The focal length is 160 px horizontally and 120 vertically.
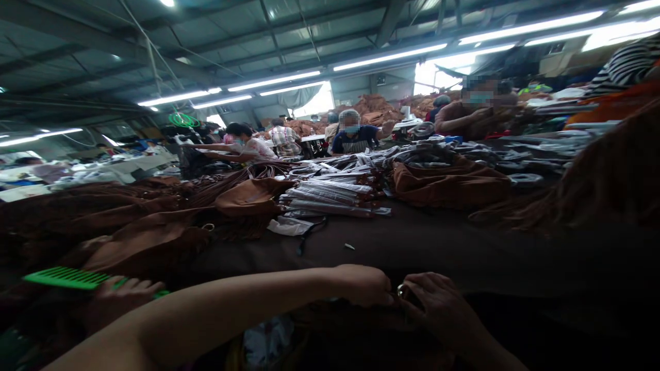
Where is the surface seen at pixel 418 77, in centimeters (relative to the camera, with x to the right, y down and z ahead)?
(379.3, -611.9, 695.3)

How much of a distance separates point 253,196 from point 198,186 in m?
0.65

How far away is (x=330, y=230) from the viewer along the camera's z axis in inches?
18.87

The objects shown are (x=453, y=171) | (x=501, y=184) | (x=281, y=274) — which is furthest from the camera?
(x=453, y=171)

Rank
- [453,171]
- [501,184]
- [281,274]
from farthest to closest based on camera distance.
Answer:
[453,171] > [501,184] > [281,274]

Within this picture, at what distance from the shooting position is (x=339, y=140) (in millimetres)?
1546

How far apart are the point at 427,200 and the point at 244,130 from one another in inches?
64.65

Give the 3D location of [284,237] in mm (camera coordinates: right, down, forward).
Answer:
(-143, 219, 498)

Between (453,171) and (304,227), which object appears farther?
(453,171)

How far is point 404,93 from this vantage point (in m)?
7.53

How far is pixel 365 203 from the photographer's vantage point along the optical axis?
54.7cm

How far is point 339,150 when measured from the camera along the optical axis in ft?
5.20

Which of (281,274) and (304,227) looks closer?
(281,274)

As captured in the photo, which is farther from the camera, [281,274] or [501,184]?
[501,184]

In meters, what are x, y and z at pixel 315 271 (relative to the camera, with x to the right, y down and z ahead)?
(-0.022, 0.170, 0.236)

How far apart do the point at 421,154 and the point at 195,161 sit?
2066 mm

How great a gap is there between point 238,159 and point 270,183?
3.628ft

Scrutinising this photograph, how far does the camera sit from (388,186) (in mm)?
646

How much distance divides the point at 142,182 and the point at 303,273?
1161mm

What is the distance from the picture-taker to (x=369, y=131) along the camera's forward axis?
4.770 feet

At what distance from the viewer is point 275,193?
2.596ft

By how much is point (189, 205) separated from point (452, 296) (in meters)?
1.07

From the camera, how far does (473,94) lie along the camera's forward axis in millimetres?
1224
